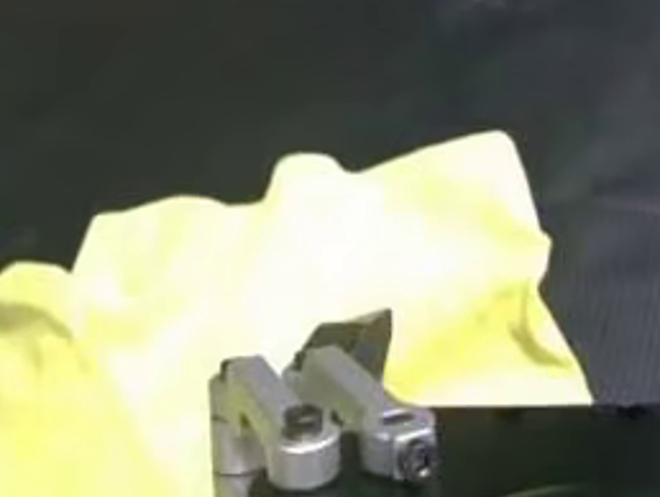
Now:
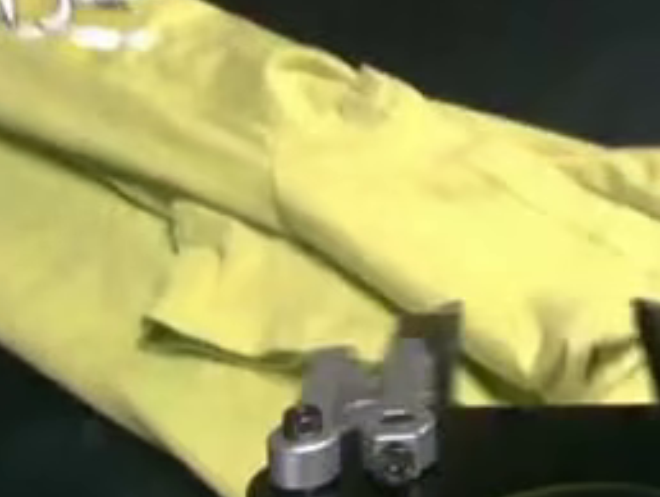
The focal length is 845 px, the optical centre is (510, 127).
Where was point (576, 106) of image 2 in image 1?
out of view
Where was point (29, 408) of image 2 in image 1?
out of view
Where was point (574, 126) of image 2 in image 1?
out of view
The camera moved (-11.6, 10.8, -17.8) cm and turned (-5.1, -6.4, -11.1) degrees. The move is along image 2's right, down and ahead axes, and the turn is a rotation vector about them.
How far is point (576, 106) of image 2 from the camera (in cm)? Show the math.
Match in image 1: out of view, so can't triangulate
Depth ≈ 38.5 cm
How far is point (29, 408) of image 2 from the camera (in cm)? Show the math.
Match in image 1: out of view, so can't triangulate
Depth ≈ 29.2 cm
